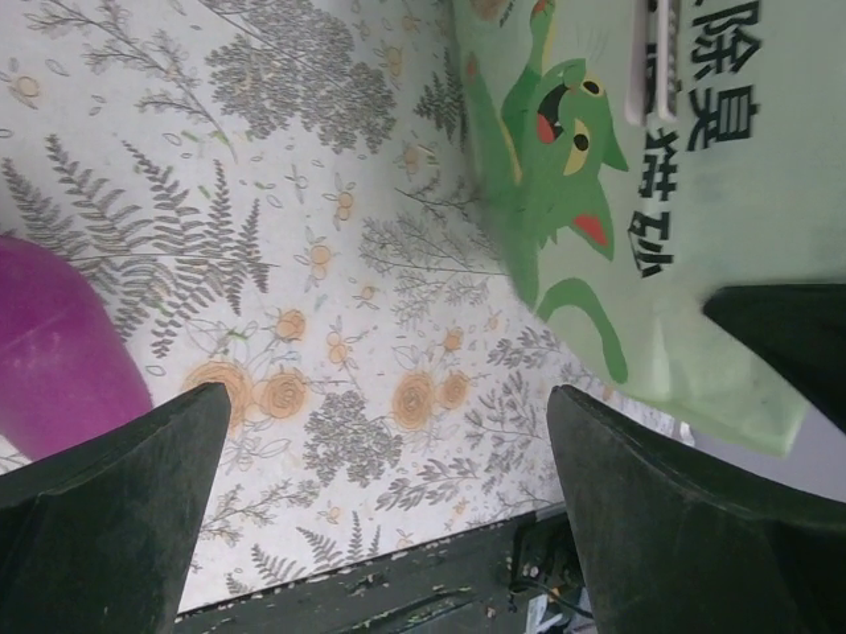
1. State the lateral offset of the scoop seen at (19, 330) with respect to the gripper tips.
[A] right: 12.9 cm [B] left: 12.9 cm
B
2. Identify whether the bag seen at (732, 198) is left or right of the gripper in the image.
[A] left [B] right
B
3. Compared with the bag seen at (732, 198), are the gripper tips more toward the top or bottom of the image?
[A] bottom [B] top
A
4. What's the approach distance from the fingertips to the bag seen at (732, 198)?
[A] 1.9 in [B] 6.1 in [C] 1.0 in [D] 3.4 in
D
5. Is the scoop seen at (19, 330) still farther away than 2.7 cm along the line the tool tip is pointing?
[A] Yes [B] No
A
